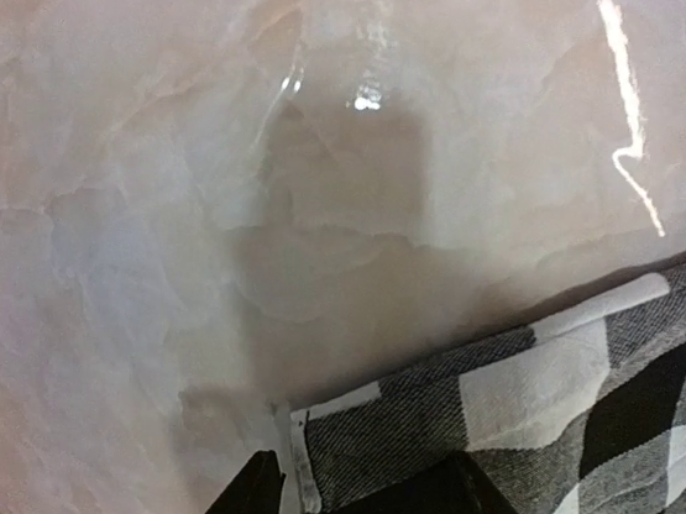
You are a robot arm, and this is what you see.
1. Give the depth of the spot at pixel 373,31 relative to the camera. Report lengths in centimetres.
8.4 centimetres
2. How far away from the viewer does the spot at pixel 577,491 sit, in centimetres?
10.5 centimetres
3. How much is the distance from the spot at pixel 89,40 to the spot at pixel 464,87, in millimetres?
94 millimetres
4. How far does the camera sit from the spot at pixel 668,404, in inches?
3.9 inches
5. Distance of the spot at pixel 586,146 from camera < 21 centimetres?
yes
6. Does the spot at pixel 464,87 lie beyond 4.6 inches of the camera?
no
